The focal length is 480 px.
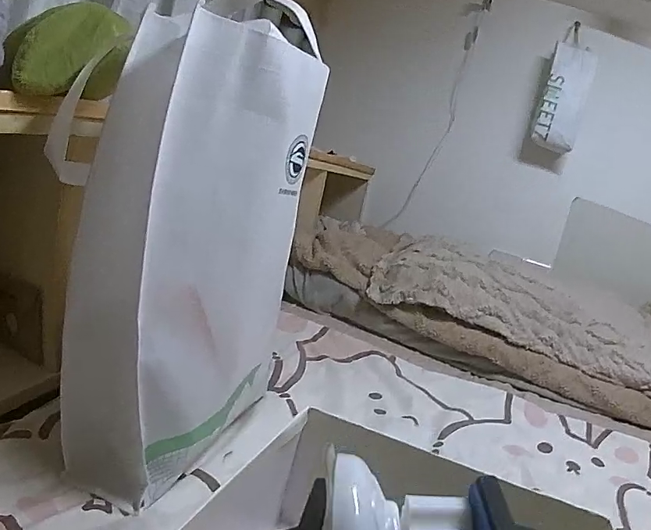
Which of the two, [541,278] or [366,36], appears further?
[366,36]

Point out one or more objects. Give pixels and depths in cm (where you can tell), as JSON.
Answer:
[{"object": "box", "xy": [266, 483]}, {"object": "tall white tote bag", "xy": [188, 256], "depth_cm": 33.9}]

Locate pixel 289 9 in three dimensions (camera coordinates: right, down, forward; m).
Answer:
(-0.044, -0.253, 0.426)

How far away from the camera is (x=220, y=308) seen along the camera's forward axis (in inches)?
14.97

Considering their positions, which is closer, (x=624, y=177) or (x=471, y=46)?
(x=624, y=177)

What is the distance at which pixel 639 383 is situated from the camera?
0.770m

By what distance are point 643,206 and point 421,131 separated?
65.7 centimetres

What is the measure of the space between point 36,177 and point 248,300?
260 mm

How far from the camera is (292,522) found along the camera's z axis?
0.366 metres

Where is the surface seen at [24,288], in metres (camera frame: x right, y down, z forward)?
(-0.330, 0.007, 0.451)

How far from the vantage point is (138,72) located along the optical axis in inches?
11.69

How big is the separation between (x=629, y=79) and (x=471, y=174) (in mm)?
553

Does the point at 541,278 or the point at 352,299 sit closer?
the point at 352,299

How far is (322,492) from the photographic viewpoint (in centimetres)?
9.7

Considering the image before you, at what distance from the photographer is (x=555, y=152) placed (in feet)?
3.893

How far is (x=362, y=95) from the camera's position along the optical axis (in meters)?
1.370

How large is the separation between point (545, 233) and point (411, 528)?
1.275 metres

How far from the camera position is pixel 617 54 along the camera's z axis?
3.561 feet
